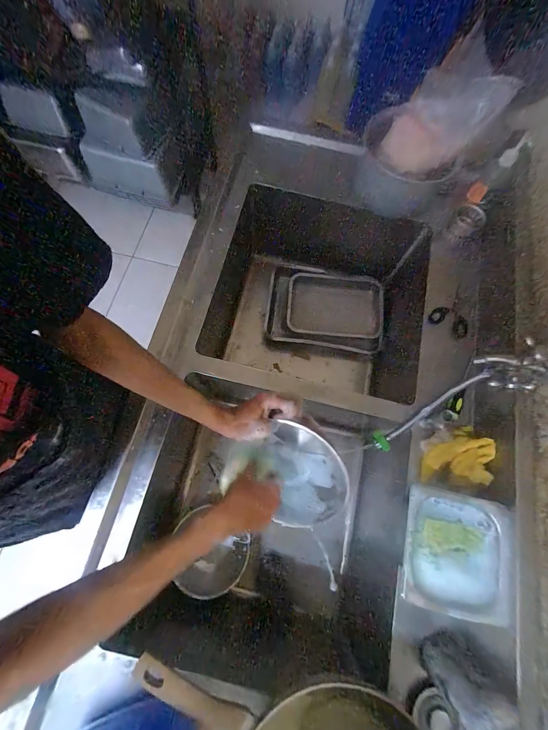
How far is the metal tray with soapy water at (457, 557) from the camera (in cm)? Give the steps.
Edges: (458, 493), (458, 619)
True size: about 20.4 cm
Apparent size = 619 - 493 = 126 px
Focal length: about 290 px
Distance = focal length * true size / apparent size = 290 * 20.4 / 126 = 47.0 cm
